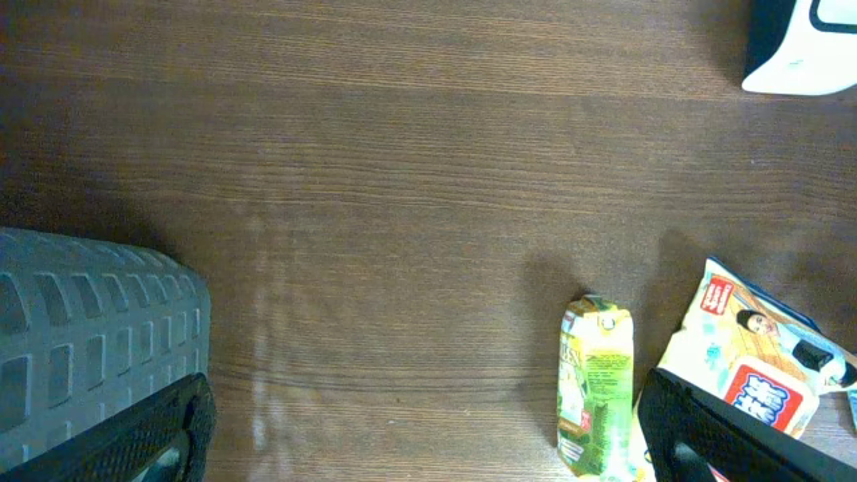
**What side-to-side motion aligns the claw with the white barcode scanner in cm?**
28.9 to the right

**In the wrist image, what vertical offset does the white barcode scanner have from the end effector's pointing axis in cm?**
6.0 up

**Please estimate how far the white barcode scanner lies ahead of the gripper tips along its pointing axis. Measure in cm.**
29.8

